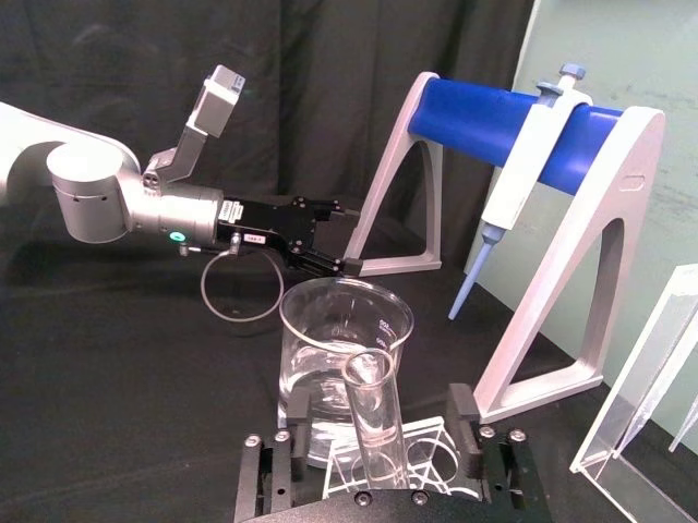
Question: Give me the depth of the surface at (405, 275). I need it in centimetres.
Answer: It's about 64.0 centimetres away.

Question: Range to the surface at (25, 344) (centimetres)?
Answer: About 40.1 centimetres from the camera.

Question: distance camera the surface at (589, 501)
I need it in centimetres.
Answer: Approximately 32.5 centimetres.

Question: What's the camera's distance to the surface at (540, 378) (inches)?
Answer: I'd say 17.0 inches.

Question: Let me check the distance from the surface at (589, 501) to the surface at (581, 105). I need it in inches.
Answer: I get 12.3 inches.

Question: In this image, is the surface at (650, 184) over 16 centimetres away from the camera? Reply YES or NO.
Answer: YES

